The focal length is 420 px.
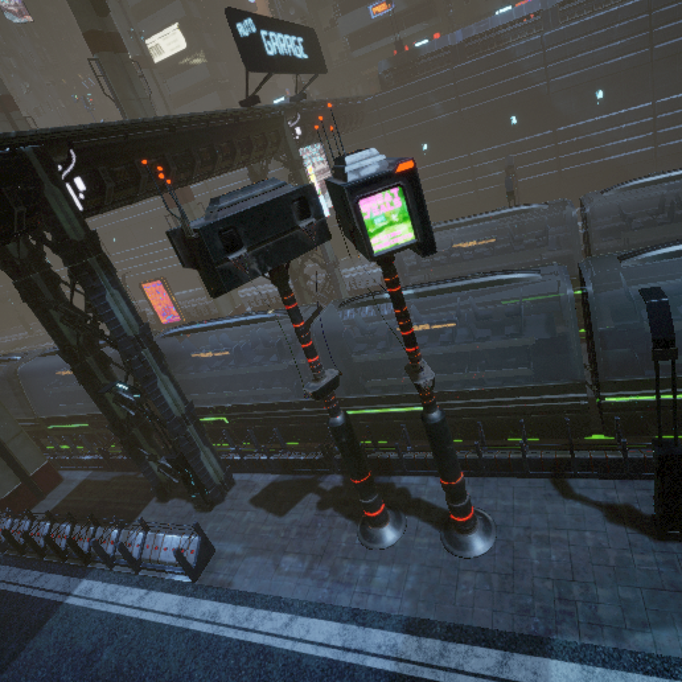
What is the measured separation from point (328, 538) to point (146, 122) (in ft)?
44.1

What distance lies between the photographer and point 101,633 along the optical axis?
12.6 meters

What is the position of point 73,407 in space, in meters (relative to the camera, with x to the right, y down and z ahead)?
(-12.73, 3.10, 21.38)

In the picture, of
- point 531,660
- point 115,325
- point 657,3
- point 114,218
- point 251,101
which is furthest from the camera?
point 114,218

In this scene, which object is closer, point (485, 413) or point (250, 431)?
point (485, 413)

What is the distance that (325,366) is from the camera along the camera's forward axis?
1464cm

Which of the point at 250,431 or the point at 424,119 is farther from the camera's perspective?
the point at 424,119

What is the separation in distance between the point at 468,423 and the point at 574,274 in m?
9.67

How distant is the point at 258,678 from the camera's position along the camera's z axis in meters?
10.1

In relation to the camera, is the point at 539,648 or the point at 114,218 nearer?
the point at 539,648

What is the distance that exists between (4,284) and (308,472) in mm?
62940

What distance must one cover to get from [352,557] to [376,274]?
22.8m

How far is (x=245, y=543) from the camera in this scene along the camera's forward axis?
13502 mm

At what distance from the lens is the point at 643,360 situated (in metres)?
12.3

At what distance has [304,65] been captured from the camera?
18317mm

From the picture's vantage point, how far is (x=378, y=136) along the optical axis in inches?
1271

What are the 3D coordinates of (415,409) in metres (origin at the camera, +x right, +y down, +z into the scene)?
(2.47, 2.17, 13.84)

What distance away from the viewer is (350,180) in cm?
647

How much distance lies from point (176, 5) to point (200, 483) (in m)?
50.8

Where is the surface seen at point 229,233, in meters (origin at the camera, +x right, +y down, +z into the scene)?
(-2.01, -1.98, 7.71)

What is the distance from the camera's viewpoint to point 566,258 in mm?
18368

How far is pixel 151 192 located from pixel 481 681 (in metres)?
15.8

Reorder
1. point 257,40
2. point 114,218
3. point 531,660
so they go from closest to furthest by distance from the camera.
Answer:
point 531,660, point 257,40, point 114,218
